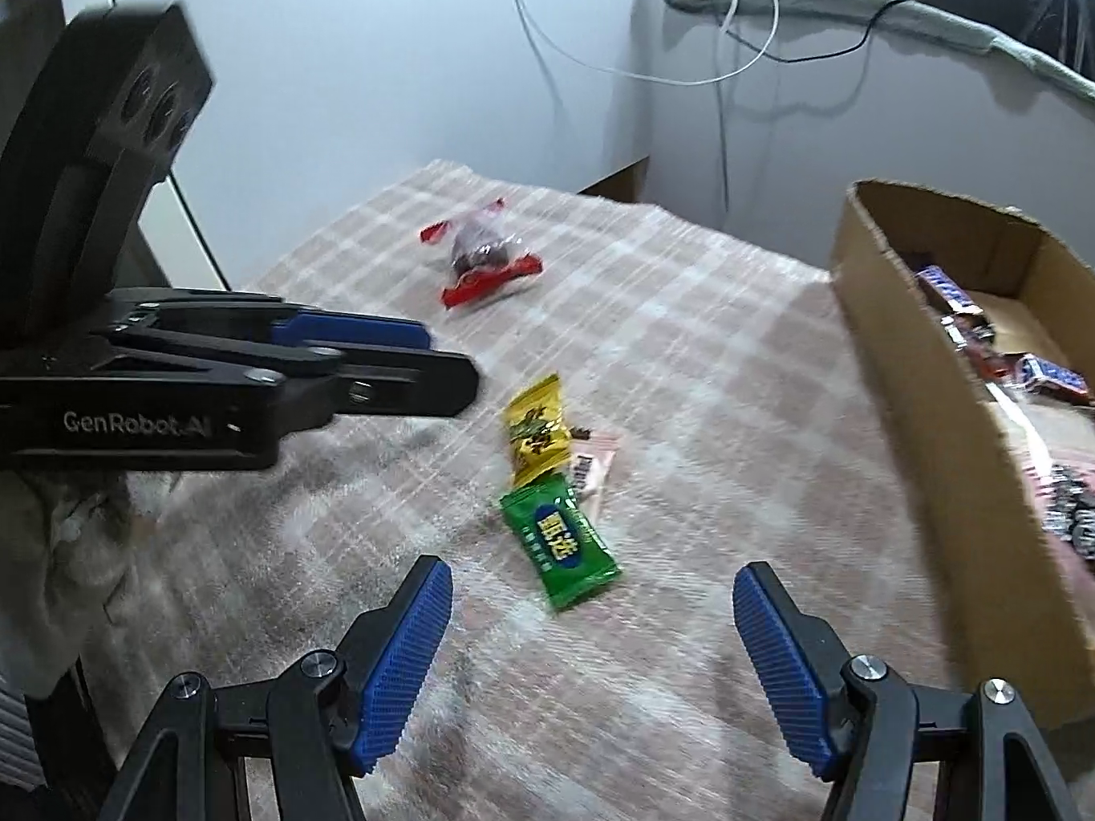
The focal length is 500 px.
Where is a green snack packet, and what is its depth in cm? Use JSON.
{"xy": [574, 563], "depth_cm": 15.6}
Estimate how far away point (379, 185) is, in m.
0.378
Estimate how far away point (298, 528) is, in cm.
17.4
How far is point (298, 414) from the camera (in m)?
0.095
